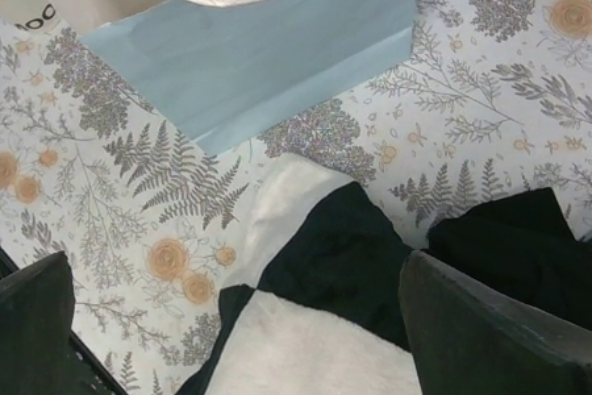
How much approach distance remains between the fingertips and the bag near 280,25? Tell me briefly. I'd say 23.4 centimetres.
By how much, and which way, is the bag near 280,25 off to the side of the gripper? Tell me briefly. Maybe 2.8 centimetres to the right.
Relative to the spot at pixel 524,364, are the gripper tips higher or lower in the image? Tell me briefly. The gripper tips are higher in the image.
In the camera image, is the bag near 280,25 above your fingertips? Yes.
